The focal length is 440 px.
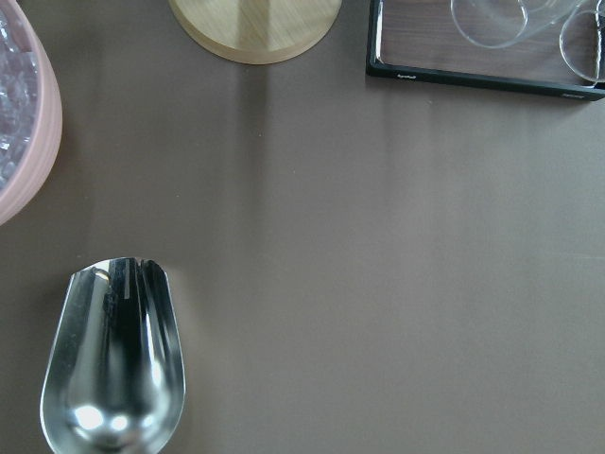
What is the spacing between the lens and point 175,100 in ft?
1.158

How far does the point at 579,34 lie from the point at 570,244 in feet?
0.597

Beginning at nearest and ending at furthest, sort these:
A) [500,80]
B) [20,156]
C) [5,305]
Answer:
[20,156], [5,305], [500,80]

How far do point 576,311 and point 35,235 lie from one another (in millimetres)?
438

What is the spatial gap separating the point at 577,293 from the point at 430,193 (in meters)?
0.148

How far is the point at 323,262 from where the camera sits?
35.1 centimetres

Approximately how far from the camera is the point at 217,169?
1.152 ft

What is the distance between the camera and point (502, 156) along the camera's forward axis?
1.209 ft

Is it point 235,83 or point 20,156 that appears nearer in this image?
point 20,156

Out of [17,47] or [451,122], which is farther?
[451,122]

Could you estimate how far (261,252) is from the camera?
34.8 cm

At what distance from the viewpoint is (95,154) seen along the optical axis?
345 mm

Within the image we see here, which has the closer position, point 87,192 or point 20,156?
point 20,156

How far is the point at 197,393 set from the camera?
1.100 ft

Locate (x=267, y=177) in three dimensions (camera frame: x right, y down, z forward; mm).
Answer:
(-29, -39, 353)

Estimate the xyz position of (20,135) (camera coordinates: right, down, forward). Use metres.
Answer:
(-0.185, -0.059, 0.284)

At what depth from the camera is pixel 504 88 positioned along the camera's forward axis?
369mm

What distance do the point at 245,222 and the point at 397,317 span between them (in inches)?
5.66

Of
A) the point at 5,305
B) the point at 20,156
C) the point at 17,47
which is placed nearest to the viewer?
the point at 20,156

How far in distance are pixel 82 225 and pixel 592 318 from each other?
0.419 metres

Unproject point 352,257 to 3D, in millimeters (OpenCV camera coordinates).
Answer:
(39, 26, 353)

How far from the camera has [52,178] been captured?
341 mm

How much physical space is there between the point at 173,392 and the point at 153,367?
0.023 metres
